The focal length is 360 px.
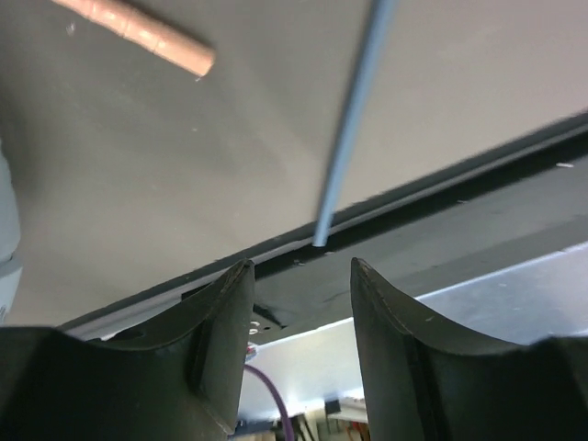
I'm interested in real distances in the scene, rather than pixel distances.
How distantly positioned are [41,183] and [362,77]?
0.147 metres

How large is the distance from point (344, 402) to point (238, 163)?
0.664 m

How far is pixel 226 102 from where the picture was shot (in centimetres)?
14.2

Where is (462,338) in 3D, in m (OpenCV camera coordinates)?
(0.032, 0.023, 0.071)

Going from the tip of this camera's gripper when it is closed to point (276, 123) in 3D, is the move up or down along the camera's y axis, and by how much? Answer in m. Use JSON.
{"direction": "up", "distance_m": 0.061}

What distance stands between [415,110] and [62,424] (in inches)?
6.34

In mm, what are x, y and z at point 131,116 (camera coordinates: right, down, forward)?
(-65, -41, 140)

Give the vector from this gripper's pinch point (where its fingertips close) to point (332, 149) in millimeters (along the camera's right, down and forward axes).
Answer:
(15, -53, 22)

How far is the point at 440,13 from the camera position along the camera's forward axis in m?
0.126

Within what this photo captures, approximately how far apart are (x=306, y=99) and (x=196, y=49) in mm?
47

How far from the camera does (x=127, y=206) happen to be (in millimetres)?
181

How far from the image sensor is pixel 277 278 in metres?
0.265

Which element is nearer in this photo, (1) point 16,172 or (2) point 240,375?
(2) point 240,375

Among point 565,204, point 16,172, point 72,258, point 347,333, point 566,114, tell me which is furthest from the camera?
point 347,333

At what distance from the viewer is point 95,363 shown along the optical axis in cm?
4.4

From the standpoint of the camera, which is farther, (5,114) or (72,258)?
(72,258)

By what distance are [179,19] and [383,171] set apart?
0.388 feet

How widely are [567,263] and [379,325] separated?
1.009 feet

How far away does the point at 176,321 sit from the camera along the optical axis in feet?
0.276

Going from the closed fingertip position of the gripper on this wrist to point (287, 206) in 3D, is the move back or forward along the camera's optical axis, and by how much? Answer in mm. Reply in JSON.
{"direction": "forward", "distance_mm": 52}

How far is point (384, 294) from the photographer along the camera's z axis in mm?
103

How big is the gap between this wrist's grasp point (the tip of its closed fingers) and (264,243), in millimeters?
86

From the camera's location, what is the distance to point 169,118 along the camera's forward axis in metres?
0.143

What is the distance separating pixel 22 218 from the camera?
0.576 feet

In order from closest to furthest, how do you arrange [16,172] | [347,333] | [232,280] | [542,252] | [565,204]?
1. [232,280]
2. [16,172]
3. [565,204]
4. [542,252]
5. [347,333]

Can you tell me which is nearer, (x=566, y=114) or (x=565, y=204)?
(x=566, y=114)

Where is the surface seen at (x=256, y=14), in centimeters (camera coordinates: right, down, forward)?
(-1.4, -6.8, 11.7)
